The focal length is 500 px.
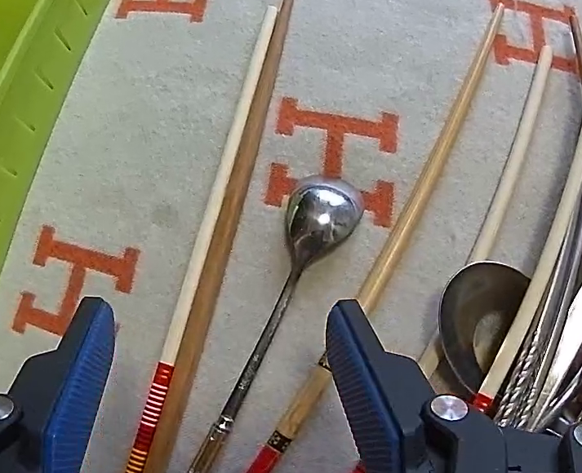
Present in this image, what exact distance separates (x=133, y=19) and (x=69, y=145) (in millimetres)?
68

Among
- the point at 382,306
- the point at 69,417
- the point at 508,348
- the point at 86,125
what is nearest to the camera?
the point at 69,417

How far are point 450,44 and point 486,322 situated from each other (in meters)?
0.113

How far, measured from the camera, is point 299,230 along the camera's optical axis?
0.172 m

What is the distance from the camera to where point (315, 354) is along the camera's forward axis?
164mm

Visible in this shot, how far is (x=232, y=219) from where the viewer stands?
177 millimetres

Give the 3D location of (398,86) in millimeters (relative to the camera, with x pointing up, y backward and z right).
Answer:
(58, -188, 43)

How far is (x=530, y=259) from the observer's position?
16.6 cm

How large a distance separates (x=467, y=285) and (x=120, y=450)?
0.129 metres

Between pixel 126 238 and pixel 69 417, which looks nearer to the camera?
pixel 69 417

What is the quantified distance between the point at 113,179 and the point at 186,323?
0.215 feet

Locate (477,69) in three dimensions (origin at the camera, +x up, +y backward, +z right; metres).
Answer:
(0.065, -0.185, 0.077)

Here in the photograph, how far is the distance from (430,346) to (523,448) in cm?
8.3

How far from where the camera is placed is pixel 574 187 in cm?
15.5

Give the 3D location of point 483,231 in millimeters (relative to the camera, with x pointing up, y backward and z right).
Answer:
(1, -168, 68)

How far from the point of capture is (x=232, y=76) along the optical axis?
0.641 ft

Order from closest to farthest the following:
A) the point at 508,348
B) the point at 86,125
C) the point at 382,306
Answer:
the point at 508,348 → the point at 382,306 → the point at 86,125

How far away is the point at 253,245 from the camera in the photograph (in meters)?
0.176

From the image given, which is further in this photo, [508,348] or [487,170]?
[487,170]

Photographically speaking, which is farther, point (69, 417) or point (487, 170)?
point (487, 170)

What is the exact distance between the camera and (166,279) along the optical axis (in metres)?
0.175

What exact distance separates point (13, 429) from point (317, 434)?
0.356 feet

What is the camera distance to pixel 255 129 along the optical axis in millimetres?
187
